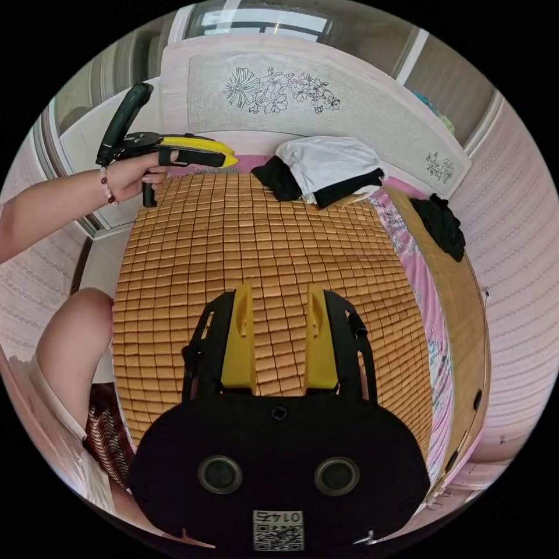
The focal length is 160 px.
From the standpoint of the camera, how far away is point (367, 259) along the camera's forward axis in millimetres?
407

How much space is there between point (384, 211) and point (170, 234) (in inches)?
28.24

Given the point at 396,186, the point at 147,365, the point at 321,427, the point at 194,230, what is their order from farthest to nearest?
1. the point at 396,186
2. the point at 194,230
3. the point at 147,365
4. the point at 321,427

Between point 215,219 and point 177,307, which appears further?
point 215,219

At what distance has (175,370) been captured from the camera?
0.763ft

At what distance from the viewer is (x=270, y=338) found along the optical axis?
0.950 ft

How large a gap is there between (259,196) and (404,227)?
573mm

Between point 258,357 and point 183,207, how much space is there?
1.346 feet

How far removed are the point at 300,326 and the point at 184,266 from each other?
0.877ft

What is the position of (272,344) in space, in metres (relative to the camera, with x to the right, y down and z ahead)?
(-0.013, 0.109, 0.286)

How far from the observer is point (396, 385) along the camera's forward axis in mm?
295

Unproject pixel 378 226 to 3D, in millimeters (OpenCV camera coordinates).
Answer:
(334, -199, 477)

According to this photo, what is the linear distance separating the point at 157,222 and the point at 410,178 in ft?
3.838

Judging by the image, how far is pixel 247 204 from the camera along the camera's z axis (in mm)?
398

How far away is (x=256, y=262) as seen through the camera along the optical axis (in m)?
0.340

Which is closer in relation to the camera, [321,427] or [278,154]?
[321,427]

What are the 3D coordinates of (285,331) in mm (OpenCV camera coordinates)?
(9, 88, 299)

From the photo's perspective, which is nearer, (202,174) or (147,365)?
(147,365)

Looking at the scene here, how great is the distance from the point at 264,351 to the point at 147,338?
0.753 ft

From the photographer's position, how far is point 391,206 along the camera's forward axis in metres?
0.556

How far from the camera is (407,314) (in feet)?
1.221

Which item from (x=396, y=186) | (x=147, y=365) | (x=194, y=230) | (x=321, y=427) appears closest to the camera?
(x=321, y=427)

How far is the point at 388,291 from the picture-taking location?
388 millimetres
